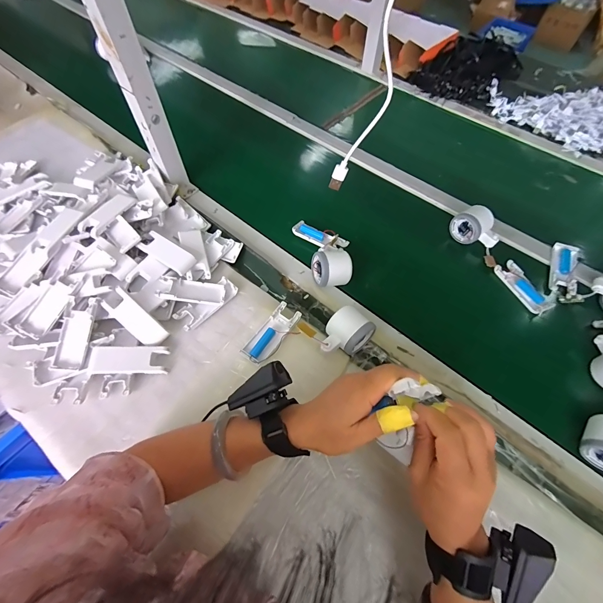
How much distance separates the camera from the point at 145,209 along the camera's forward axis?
54.2 cm

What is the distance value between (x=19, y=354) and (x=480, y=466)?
0.58 metres

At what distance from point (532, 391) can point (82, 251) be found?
843mm

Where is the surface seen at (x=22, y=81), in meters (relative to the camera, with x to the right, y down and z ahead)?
(-0.750, -0.590, 0.837)

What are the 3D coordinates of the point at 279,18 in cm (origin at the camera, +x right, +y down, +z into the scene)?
(-7.9, -100.6, 110.5)

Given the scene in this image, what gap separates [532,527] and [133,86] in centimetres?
81.8

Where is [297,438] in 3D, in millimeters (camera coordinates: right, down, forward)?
(-4, 135, 306)

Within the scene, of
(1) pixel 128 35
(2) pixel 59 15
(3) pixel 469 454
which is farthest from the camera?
(2) pixel 59 15

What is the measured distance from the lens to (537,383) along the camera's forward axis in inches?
23.21

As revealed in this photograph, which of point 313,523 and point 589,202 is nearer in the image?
point 313,523

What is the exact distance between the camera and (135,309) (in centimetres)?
45.9

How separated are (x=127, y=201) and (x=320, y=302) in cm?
38.2

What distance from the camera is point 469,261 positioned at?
24.40 inches

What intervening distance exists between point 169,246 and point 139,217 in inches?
3.29

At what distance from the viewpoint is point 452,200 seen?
0.66m

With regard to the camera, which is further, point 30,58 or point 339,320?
point 30,58

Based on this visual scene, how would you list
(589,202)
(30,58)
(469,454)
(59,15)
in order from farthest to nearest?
(59,15), (30,58), (589,202), (469,454)

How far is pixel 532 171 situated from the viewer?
0.71 metres

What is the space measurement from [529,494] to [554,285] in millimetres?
349

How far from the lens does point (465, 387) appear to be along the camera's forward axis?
456mm

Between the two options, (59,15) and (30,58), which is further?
(59,15)

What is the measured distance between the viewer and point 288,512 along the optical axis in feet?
1.23

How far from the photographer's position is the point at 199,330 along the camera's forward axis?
1.593ft
